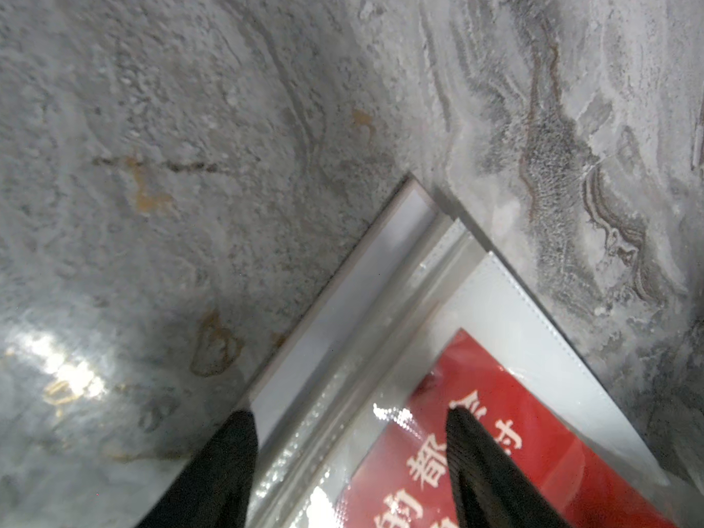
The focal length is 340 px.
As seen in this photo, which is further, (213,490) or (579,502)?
(579,502)

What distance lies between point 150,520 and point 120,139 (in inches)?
2.91

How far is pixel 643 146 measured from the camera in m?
0.152

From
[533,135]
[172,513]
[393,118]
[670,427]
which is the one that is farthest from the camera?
[670,427]

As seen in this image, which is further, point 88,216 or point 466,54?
point 466,54

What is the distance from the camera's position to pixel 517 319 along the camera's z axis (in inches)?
4.83

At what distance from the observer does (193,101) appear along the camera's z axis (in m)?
0.084

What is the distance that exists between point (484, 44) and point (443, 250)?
6.9 centimetres

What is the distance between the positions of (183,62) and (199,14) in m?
0.012

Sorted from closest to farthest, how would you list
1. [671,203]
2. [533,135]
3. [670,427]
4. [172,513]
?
1. [172,513]
2. [533,135]
3. [671,203]
4. [670,427]

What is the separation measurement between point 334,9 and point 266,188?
0.052 meters

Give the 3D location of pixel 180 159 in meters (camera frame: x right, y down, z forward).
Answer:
(-0.043, -0.025, 0.085)

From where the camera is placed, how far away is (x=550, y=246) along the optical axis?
0.138 m

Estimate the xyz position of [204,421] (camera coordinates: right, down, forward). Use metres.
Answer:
(-0.040, 0.040, 0.097)

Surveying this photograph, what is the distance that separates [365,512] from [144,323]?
0.083 m

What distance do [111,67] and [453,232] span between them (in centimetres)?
9.8

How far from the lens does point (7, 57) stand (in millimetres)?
70

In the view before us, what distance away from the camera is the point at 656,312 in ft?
0.568

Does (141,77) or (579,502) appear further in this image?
(579,502)

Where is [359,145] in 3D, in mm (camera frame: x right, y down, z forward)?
(2, -34, 102)

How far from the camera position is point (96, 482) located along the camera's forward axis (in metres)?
0.090

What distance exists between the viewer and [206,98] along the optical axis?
0.085 metres

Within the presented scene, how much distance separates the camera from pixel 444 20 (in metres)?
0.106
